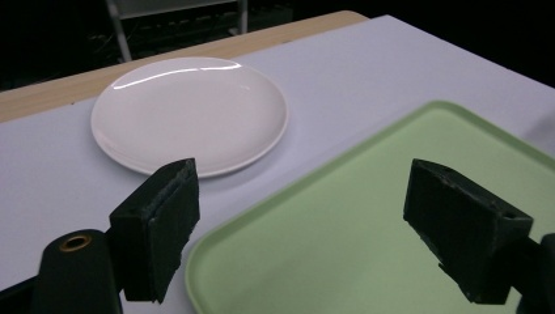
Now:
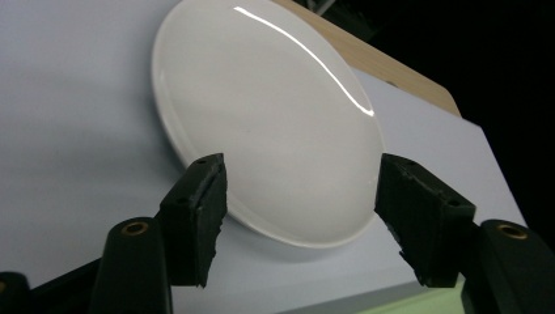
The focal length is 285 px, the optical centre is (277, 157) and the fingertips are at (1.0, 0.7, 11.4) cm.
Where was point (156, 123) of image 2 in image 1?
[114, 163]
